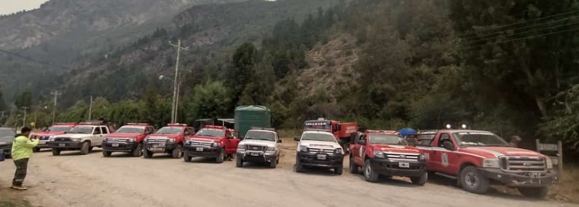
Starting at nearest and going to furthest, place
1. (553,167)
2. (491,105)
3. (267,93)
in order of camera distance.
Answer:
(553,167) → (491,105) → (267,93)

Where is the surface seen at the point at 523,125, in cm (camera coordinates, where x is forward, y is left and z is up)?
(1953, -1198, -113)

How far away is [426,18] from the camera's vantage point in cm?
6375

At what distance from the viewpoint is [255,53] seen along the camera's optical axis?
69.7 metres

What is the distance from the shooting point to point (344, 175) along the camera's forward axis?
14852 millimetres

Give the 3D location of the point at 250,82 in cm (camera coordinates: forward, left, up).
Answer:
(6300, 638, 346)

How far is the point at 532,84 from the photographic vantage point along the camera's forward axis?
16844 millimetres

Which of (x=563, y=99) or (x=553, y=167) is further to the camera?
(x=563, y=99)

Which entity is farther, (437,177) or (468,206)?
(437,177)

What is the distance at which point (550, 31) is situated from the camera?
16531 millimetres

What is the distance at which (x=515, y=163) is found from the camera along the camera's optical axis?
1049 centimetres

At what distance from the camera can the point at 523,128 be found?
19562mm

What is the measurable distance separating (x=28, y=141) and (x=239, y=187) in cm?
553

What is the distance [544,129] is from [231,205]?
1408 centimetres

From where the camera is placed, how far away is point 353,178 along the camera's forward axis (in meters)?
13.7

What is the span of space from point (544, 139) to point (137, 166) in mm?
17173

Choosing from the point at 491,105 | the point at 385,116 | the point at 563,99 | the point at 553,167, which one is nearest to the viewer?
the point at 553,167

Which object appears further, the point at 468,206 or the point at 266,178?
the point at 266,178

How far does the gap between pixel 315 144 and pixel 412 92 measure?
36.6m

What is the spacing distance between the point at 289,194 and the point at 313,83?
207 feet

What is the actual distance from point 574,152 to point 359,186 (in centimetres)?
1033

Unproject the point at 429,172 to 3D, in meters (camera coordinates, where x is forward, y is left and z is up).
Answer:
(14.48, -5.30, -2.63)

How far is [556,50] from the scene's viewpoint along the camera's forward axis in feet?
54.9
